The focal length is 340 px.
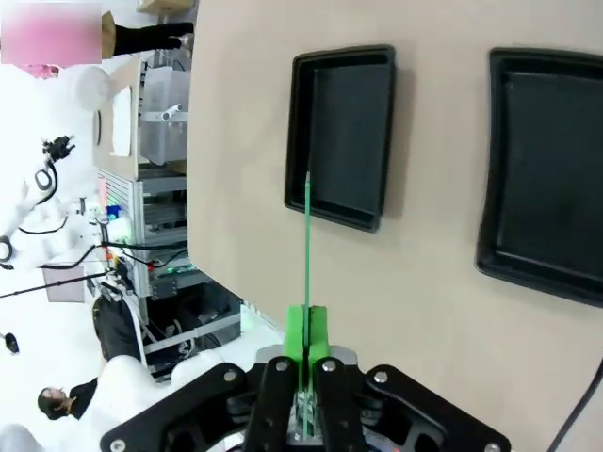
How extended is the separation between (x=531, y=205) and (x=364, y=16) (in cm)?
27.3

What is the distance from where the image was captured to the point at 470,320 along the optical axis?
0.975ft

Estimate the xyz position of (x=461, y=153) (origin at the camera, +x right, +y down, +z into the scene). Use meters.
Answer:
(0.149, -0.076, 0.283)

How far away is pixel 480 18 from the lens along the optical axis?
0.775 ft

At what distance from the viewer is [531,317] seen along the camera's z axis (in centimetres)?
25.0

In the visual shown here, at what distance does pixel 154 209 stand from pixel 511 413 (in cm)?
223.1

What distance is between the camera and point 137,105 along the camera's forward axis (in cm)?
128.7

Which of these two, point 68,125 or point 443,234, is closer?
point 443,234

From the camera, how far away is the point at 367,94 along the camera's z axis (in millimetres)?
343

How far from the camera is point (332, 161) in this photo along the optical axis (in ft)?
1.29

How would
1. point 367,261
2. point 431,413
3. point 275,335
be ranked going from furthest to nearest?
point 275,335, point 367,261, point 431,413

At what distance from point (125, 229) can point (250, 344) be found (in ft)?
3.71

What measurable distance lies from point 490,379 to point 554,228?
0.17 metres

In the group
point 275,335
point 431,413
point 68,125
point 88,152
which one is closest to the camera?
point 431,413

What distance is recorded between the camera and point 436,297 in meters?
0.32

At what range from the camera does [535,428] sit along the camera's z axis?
0.799 ft

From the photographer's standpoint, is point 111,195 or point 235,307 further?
point 235,307

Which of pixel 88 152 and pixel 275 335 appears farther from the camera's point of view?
pixel 88 152

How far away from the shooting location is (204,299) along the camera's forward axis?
2.64 metres

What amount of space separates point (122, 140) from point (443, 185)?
1.59 m

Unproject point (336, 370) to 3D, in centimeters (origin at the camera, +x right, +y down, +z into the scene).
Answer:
(1.1, 4.4, 10.2)

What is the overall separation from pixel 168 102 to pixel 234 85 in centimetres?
133.6

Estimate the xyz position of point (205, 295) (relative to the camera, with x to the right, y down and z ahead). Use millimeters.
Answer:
(-770, 482, 2609)
